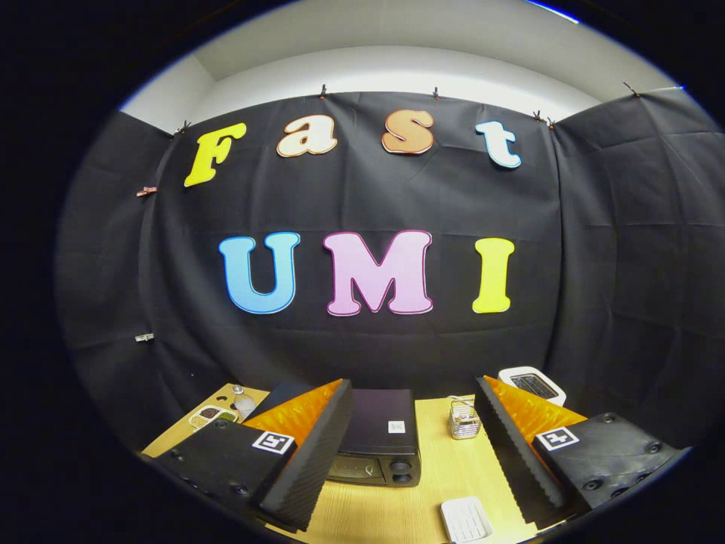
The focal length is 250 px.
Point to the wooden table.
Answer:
(434,469)

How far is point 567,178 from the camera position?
726 mm

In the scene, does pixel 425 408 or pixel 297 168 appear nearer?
pixel 425 408

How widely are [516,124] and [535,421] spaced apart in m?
1.262

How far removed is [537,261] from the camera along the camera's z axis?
0.769 meters

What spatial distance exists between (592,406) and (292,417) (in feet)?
3.955

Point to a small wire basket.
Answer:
[464,418]

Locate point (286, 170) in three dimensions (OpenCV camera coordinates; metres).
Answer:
(-0.300, -0.429, 0.826)

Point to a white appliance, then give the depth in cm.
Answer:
(532,385), 42.2 cm

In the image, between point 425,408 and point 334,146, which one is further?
point 334,146

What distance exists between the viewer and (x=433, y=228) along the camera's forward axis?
2.604 feet

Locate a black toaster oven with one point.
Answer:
(377, 442)

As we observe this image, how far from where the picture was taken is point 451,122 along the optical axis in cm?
78.2

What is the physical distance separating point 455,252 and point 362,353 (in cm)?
51.1

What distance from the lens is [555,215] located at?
0.766m

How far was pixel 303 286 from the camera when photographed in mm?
833

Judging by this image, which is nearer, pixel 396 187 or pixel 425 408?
pixel 425 408

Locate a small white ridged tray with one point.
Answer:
(467, 518)

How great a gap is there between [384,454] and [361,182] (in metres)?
0.852

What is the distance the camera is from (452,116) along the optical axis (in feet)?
2.561

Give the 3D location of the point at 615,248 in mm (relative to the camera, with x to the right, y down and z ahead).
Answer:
(924, -119, 550)

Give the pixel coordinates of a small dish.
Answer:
(211,414)

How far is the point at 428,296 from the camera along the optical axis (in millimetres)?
793
